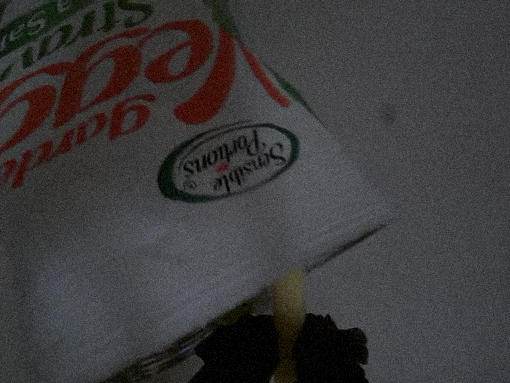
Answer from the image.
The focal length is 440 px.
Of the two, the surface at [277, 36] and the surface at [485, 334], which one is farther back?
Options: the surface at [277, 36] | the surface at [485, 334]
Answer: the surface at [277, 36]
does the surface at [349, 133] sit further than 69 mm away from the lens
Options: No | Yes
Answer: Yes
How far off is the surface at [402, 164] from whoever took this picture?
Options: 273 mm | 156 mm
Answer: 156 mm
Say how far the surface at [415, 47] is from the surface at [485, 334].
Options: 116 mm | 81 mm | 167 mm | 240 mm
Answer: 116 mm
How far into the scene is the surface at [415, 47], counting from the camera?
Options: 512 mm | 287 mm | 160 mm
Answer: 160 mm
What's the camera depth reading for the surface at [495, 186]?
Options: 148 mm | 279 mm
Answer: 148 mm
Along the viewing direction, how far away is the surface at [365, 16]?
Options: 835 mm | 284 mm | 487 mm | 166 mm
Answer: 166 mm
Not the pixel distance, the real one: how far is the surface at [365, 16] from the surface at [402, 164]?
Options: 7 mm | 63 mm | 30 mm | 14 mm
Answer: 63 mm
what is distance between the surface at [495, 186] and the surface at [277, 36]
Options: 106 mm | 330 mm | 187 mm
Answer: 106 mm
